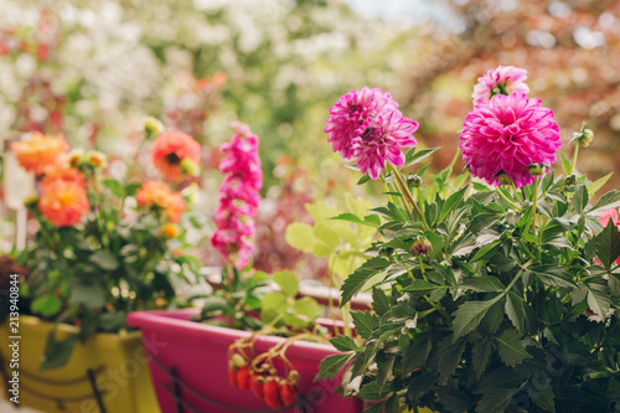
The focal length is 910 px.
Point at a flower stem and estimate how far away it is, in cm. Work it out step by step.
Position in the image: (409, 196)
Edge pixels: (389, 164), (428, 230)
Span in the image = √((428 - 389)² + (230 - 164)²) = 77 px
True span ≈ 6.7 cm
Depth = focal length · true span / span in the image = 910 · 6.7 / 77 = 79.2 cm
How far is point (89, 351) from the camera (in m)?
1.206
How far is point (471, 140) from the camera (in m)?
0.756
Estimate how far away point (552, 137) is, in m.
0.748
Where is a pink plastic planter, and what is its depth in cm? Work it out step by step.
Position in the image: (211, 366)
Edge pixels: (127, 321), (360, 401)
Span in the image = √((360 - 127)² + (401 - 321)²) = 246 px
True span ≈ 28.2 cm
Depth = focal length · true span / span in the image = 910 · 28.2 / 246 = 104.3 cm
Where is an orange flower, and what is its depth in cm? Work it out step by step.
Position in the image: (40, 151)
Edge pixels: (16, 156), (68, 144)
Span in the image = √((68 - 16)² + (156 - 144)²) = 53 px
True span ≈ 7.8 cm
Depth = focal length · true span / span in the image = 910 · 7.8 / 53 = 133.9 cm
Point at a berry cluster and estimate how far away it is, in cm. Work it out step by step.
Position in the image: (262, 373)
Edge pixels: (228, 349), (296, 399)
Span in the image = √((296 - 228)² + (399 - 349)²) = 84 px
True span ≈ 9.0 cm
Depth = focal length · true span / span in the image = 910 · 9.0 / 84 = 97.5 cm
